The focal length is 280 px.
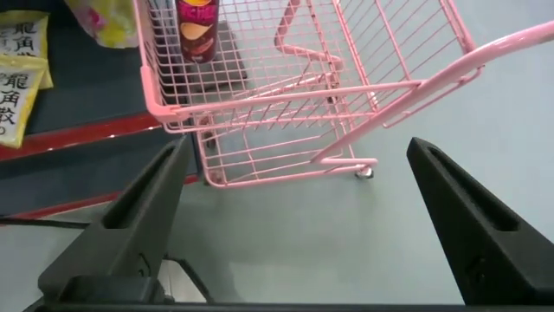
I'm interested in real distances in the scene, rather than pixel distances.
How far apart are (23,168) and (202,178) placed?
55.6 cm

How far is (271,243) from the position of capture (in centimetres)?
105.2

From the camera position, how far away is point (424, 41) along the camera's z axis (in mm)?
1376

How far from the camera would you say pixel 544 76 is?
1379 mm

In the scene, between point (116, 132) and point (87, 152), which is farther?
point (87, 152)

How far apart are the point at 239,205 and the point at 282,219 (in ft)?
0.562

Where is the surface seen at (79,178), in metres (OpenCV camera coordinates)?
(-0.632, 0.067, 0.919)

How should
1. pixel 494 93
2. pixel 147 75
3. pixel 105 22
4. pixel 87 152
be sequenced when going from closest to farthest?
pixel 147 75 < pixel 105 22 < pixel 87 152 < pixel 494 93

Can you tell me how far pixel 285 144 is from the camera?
3.666ft

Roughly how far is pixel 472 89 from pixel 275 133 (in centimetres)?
96.8

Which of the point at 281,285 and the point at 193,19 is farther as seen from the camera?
the point at 281,285

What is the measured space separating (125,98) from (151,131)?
14.91 inches

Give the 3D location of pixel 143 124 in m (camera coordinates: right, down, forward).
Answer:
(-0.283, -0.071, 0.613)

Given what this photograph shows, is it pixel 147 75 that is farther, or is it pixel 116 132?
pixel 116 132

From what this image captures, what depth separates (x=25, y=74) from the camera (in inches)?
22.33

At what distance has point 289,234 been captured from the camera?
3.493 ft

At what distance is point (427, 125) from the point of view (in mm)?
1267

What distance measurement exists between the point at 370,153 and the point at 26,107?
3.617 ft

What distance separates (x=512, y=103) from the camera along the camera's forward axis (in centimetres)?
133.8

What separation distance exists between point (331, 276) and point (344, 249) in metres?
0.112

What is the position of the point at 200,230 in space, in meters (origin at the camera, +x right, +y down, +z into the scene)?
(-0.268, 0.269, 1.035)

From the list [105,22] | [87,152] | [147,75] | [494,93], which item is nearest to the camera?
[147,75]

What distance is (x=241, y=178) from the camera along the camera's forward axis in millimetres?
1060
